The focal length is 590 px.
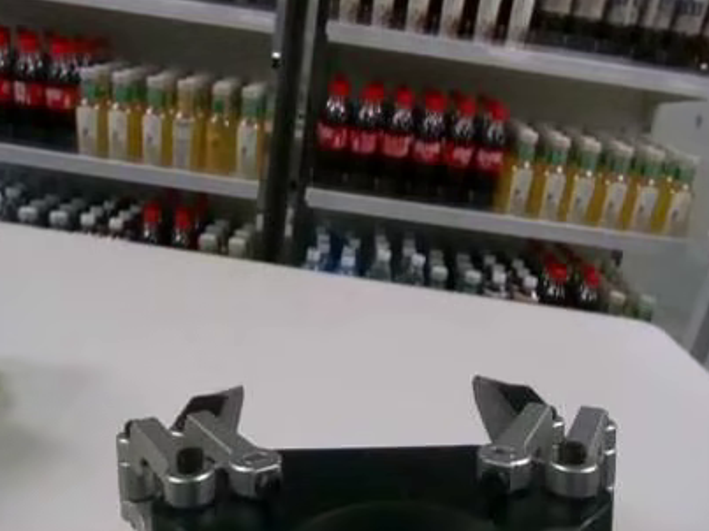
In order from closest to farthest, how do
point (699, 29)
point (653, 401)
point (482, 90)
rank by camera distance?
point (653, 401), point (699, 29), point (482, 90)

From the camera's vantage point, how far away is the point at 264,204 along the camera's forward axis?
1.236m

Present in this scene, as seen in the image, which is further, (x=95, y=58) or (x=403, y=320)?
(x=95, y=58)

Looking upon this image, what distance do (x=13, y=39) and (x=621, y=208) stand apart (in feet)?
4.700

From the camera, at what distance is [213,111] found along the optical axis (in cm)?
130.2

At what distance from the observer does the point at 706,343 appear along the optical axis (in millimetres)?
1202

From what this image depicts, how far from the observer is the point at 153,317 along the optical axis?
1.567 ft

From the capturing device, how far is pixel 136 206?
1499 mm

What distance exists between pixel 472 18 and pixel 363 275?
24.21 inches

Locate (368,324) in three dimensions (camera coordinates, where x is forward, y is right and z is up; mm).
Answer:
(525, 13, -53)

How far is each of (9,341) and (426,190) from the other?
103.8 centimetres

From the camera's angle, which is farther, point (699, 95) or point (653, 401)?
point (699, 95)

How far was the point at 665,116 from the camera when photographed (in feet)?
5.001

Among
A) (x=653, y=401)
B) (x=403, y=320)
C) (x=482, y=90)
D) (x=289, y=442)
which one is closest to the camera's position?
(x=289, y=442)

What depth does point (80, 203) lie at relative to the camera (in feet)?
4.850

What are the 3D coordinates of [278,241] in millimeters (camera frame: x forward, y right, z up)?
(1284, -167, 52)

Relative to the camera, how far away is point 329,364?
0.450 m

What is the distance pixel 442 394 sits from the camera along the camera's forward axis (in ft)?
1.424

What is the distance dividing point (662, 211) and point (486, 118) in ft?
1.478

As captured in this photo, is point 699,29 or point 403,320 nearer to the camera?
point 403,320

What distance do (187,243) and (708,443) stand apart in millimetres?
1156

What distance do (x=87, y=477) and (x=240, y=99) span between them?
3.732ft

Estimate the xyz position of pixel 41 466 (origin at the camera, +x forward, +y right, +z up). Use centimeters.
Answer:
(30.3, -16.5, -10.6)
